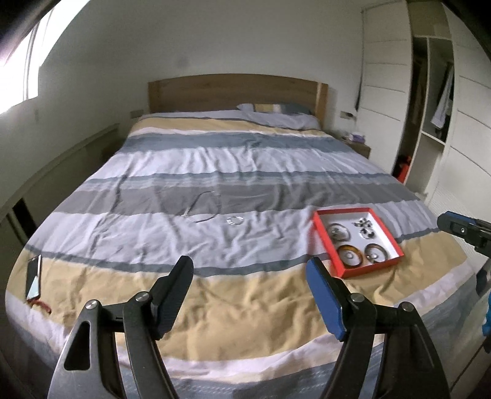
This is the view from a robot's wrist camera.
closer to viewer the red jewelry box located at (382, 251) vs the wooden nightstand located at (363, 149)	The red jewelry box.
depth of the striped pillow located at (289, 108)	1623 mm.
